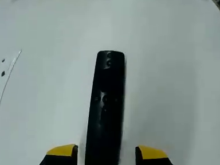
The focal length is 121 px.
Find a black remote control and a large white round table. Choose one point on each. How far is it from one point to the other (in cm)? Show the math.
Black remote control: at (105, 110), depth ≈ 12.8 cm
Large white round table: at (181, 70), depth ≈ 16.6 cm
Offset in the image plane ≈ 13.0 cm
Depth offset = 16.6 - 12.8 = 3.8 cm
Straight-line distance = sqrt(offset in the image plane^2 + depth offset^2) = sqrt(13.0^2 + 3.8^2) = 13.5 cm
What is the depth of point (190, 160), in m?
0.119
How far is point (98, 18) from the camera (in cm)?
20.3
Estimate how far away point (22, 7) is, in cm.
24.5
